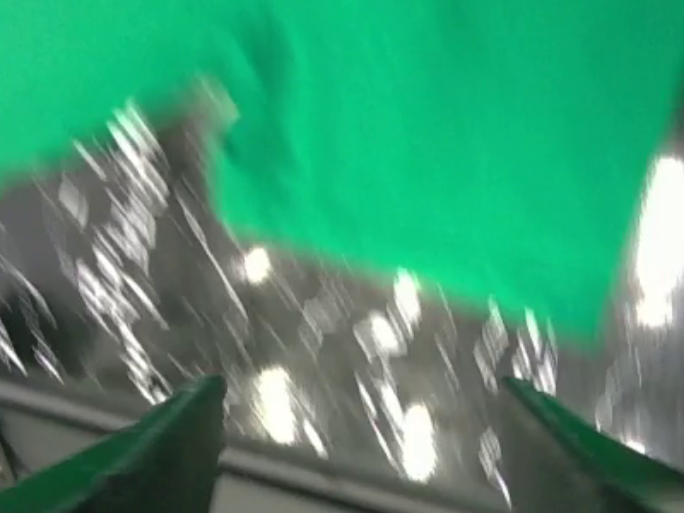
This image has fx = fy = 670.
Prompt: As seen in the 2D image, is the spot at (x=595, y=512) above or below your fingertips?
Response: below

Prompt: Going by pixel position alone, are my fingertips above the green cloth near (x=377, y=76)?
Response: no

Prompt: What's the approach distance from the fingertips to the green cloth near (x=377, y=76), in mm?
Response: 143

